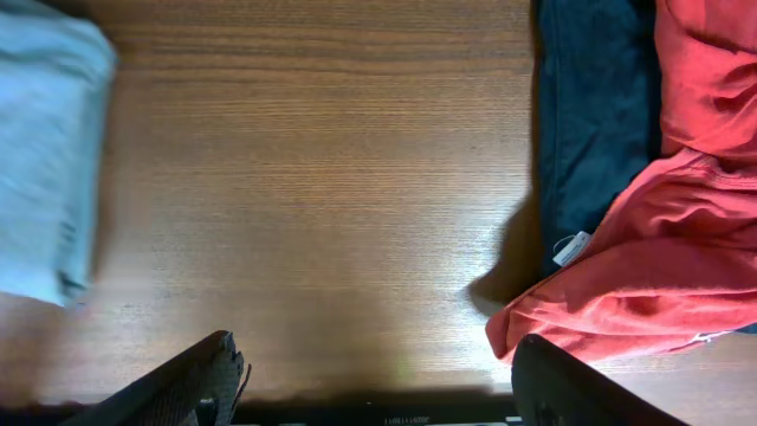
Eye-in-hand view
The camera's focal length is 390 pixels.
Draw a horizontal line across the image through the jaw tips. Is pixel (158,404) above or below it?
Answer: below
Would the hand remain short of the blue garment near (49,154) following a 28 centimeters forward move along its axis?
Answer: nope
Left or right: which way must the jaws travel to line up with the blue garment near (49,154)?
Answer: left
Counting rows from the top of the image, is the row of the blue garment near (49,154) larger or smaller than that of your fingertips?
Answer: smaller
